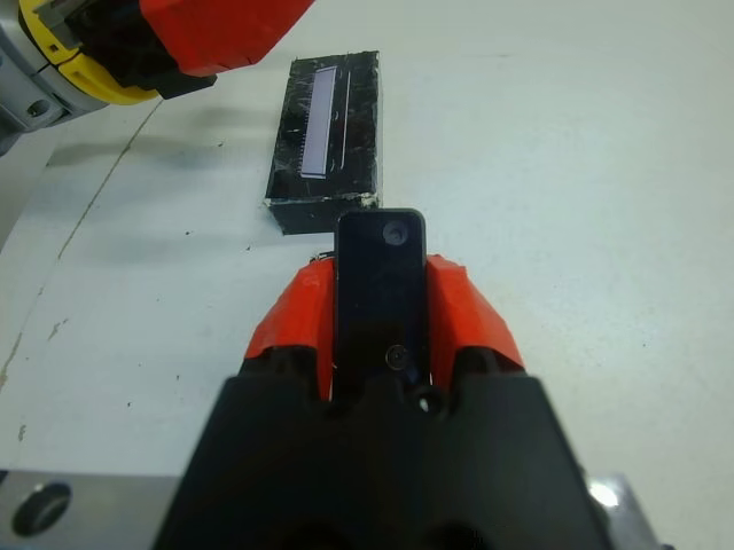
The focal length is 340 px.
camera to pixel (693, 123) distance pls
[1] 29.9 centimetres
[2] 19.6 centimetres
[2] 19.6 centimetres
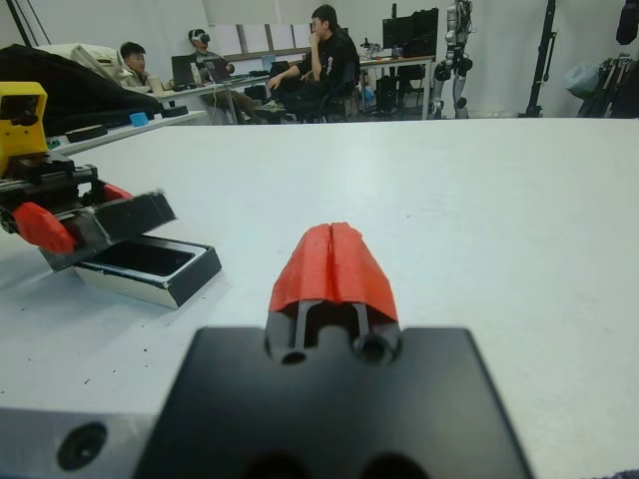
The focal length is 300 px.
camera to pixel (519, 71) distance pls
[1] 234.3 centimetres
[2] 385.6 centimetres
[1] 234.3 centimetres
